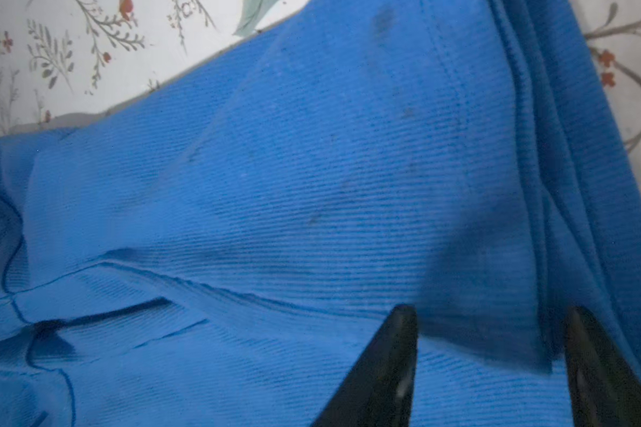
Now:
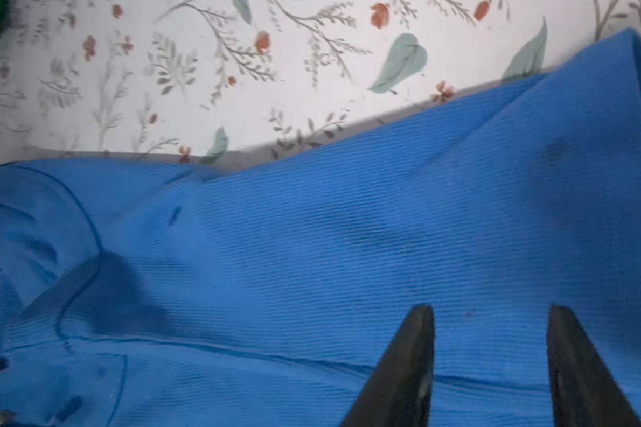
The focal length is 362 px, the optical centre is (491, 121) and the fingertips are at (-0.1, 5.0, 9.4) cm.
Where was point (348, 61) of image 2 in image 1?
[208, 6]
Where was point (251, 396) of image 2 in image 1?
[181, 390]
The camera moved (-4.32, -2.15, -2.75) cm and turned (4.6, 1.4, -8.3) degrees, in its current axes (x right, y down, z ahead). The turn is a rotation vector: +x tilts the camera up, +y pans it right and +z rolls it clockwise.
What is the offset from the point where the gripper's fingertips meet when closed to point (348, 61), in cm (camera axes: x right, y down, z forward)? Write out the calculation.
Same point in image 1: (208, 6)
Lens distortion: small
Corrected for the turn = (208, 6) rotated by (-4.6, -1.4, 8.3) degrees = (219, -4)
Disparity in x = 219 − 348 = -129 px
Pixels from centre = 219 − 491 = -272 px
Depth = (focal length × move right − pixels from centre × move ahead) ÷ disparity = (362 × (-4.32) − (-272) × (-2.75)) ÷ (-129) = (-1563.84 − 748) ÷ (-129) = -2311.84 ÷ (-129) = 17.9 cm
Right of the camera ≈ -7.1 cm
Down from the camera ≈ -2.8 cm
Offset = (right, down, depth) − fingertips = (-7.1, -2.8, 17.9) − (-0.1, 5.0, 9.4) = (-7.0, -7.8, 8.5) cm
Is that point where the fingertips would close? no
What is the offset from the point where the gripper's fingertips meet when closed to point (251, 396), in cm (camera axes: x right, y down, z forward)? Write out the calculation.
Same point in image 1: (181, 390)
Lens distortion: small
Corrected for the turn = (181, 390) rotated by (-4.6, -1.4, 8.3) degrees = (104, 391)
Disparity in x = 104 − 251 = -147 px
Pixels from centre = 104 − 491 = -387 px
Depth = (focal length × move right − pixels from centre × move ahead) ÷ disparity = (362 × (-4.32) − (-387) × (-2.75)) ÷ (-147) = (-1563.84 − 1064.25) ÷ (-147) = -2628.09 ÷ (-147) = 17.9 cm
Right of the camera ≈ -11.9 cm
Down from the camera ≈ 12.8 cm
Offset = (right, down, depth) − fingertips = (-11.9, 12.8, 17.9) − (-0.1, 5.0, 9.4) = (-11.8, 7.8, 8.5) cm
Is that point where the fingertips would close? no
